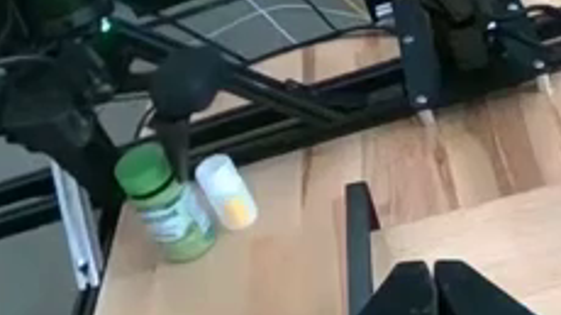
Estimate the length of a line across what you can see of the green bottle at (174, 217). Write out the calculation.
Real size ≈ 10.2 cm
Opposite edges: (128, 153), (201, 254)
Size in the image = √((201 - 128)² + (254 - 153)²) = 125 px
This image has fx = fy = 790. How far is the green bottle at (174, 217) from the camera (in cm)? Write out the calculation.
Distance = focal length · real size / size in the image = 790 · 10.2 / 125 = 64.5 cm
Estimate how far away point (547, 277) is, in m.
0.35
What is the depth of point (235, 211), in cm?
65.7
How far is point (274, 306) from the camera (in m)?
0.59
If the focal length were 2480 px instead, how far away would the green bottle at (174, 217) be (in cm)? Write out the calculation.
Distance = focal length · real size / size in the image = 2480 · 10.2 / 125 = 202.4 cm
